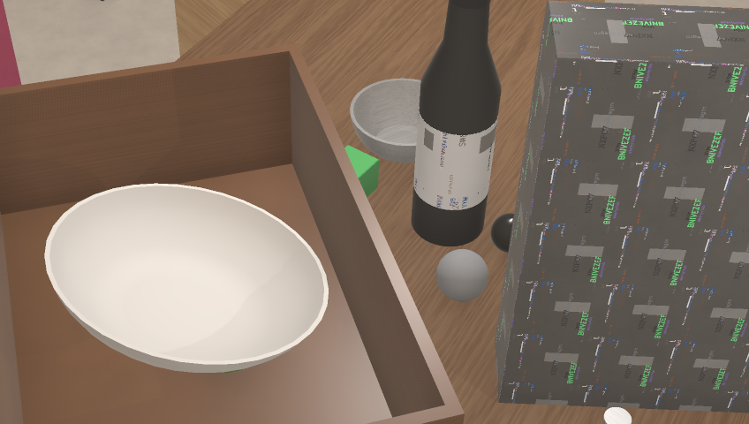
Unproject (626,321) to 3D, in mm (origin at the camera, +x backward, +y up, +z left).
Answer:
(-743, -71, -164)

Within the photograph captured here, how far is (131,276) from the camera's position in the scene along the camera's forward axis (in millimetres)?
765

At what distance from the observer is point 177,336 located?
729 millimetres

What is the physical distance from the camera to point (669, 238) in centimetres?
69.0

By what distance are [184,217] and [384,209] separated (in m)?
0.204

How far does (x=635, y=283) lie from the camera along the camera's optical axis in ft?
2.355

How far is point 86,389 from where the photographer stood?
79.8cm

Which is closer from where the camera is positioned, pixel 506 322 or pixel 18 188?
pixel 506 322

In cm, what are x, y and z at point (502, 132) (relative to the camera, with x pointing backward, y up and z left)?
(-102.8, 7.1, -11.5)

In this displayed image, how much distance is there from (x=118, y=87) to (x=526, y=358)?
1.224 ft

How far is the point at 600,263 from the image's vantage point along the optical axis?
2.319ft

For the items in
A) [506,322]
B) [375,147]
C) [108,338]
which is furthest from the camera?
[375,147]

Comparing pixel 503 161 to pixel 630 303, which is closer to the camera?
pixel 630 303

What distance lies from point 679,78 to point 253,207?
1.058 ft

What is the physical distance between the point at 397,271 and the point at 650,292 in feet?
0.527

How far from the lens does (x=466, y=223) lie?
35.63 inches

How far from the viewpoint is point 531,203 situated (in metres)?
0.678
